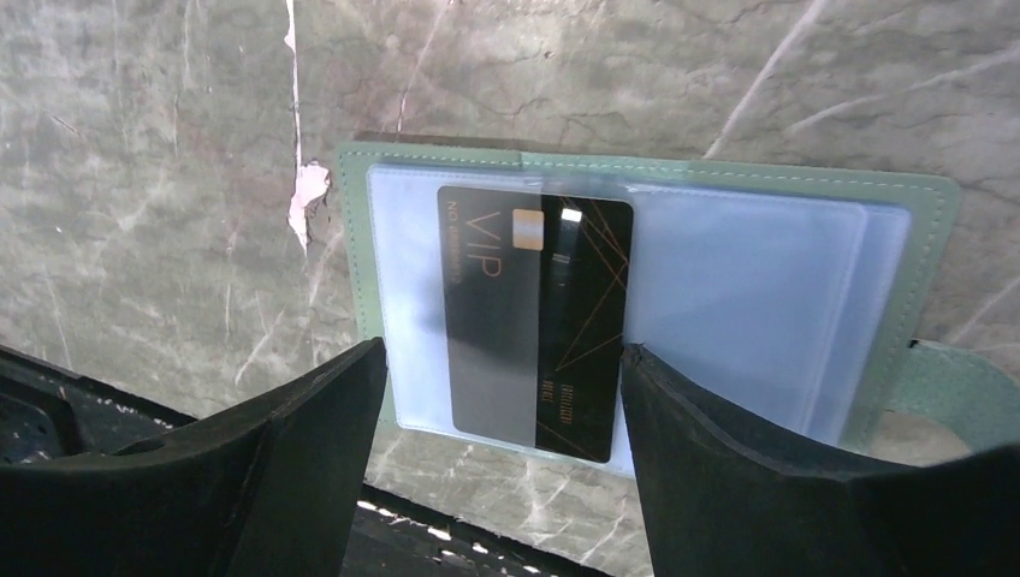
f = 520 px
The black card is approximately 2.2 inches in width.
The card holder has a depth from the camera of 5.3 inches.
The black card at column 537, row 247 lies at a distance from the card holder at column 770, row 269 of about 2.4 inches.
As far as I can tell, the black card is 5.8 inches from the camera.
